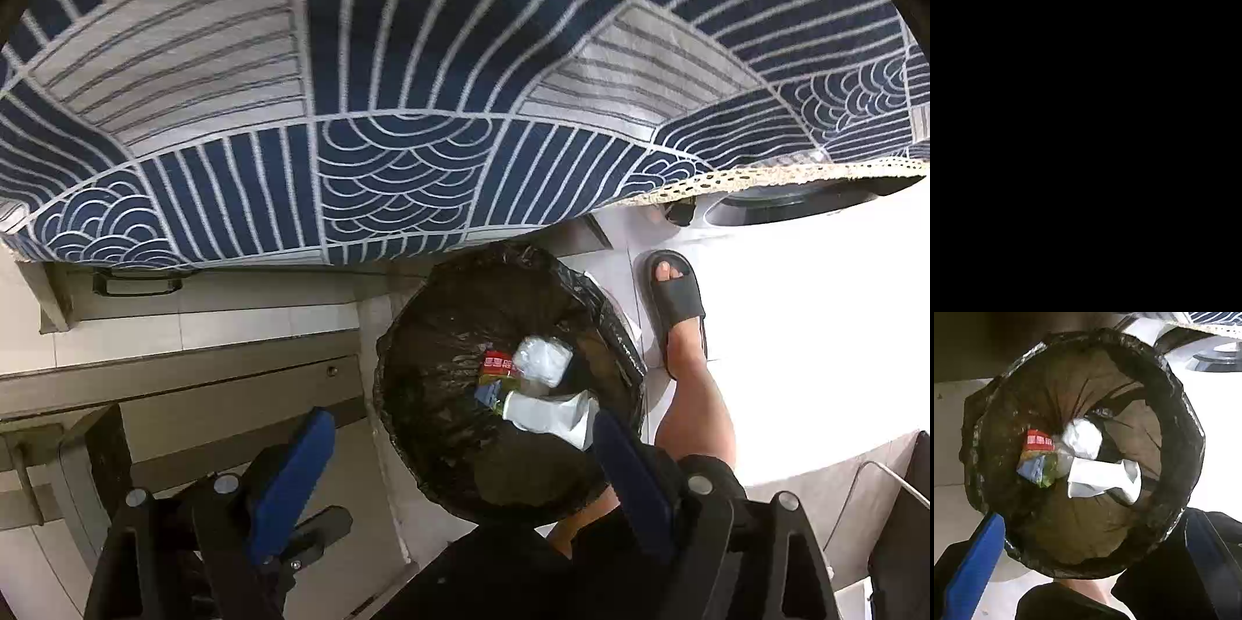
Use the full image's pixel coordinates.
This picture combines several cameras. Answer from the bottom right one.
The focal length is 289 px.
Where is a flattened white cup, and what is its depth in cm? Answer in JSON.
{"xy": [1103, 478], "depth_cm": 34.5}
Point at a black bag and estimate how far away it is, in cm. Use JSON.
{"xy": [1177, 429], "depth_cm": 32.3}
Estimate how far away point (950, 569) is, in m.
0.07
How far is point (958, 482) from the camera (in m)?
0.72
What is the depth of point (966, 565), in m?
0.08
